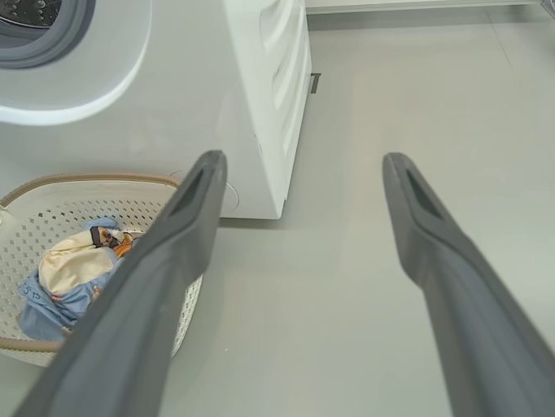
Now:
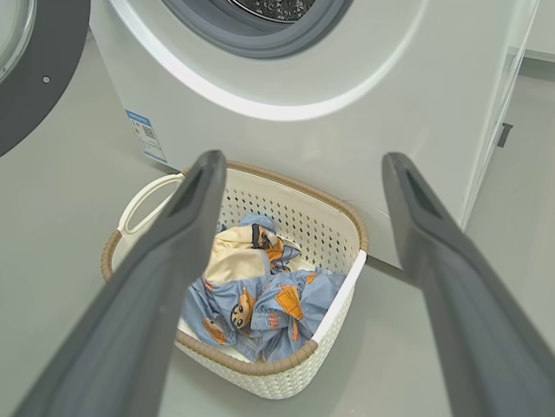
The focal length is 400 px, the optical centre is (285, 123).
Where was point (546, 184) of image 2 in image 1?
[353, 112]
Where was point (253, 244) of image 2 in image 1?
[95, 245]
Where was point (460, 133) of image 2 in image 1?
[226, 81]
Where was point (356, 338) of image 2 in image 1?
[218, 291]
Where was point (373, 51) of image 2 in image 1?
[132, 30]
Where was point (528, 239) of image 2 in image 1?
[345, 159]
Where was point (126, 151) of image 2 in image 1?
out of view
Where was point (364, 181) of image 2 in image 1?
[176, 150]
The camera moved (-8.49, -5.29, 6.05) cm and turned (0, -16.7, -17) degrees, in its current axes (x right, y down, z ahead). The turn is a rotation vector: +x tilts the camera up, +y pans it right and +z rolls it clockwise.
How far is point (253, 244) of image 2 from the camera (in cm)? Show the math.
Match in image 1: (95, 245)
Lens distortion: small
Without the rotation = (95, 245) rotated by (0, 16.7, 17) degrees = (198, 194)
Shift in x = 198 - 253 = -55 px
Pixels from centre = 198 - 285 = -87 px
Depth = (focal length × move right - pixels from centre × move ahead) / shift = (400 × (-8.49) - (-87) × 6.05) / (-55) = (-3396 - (-526.35)) / (-55) = -2869.65 / (-55) = 52.2 cm
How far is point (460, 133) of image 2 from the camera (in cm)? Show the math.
Match in image 1: (226, 81)
Lens distortion: small
Without the rotation = (226, 81) rotated by (0, 16.7, 17) degrees = (357, 83)
Shift in x = 357 - 460 = -103 px
Pixels from centre = 357 - 285 = 72 px
Depth = (focal length × move right - pixels from centre × move ahead) / shift = (400 × (-8.49) - 72 × 6.05) / (-103) = (-3396 - 435.6) / (-103) = -3831.6 / (-103) = 37.2 cm
